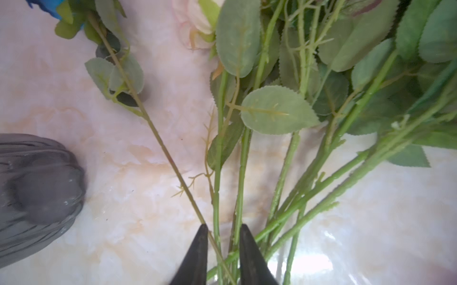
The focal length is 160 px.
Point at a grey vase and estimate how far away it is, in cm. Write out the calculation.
Position in the image: (42, 174)
Opposite edges: (42, 138), (42, 248)
Apparent span = 248 − 138 = 110 px
Actual span ≈ 9.5 cm
Distance = focal length × actual span ÷ apparent span = 160 × 9.5 ÷ 110 = 13.8 cm
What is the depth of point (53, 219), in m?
0.139
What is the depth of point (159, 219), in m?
0.165
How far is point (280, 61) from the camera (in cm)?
12.9
